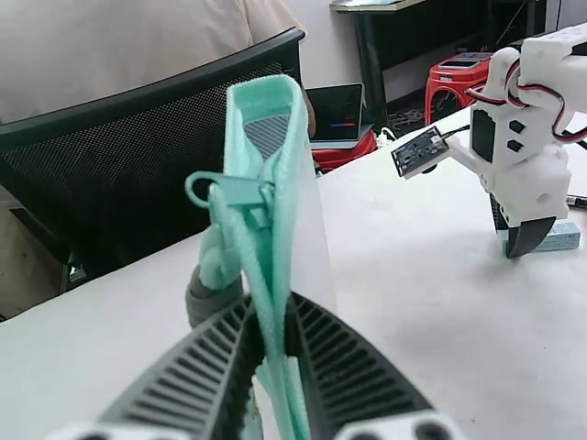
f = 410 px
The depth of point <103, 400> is 32.6 cm.
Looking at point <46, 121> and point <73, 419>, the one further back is point <46, 121>.
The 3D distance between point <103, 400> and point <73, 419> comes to 2.4 cm.
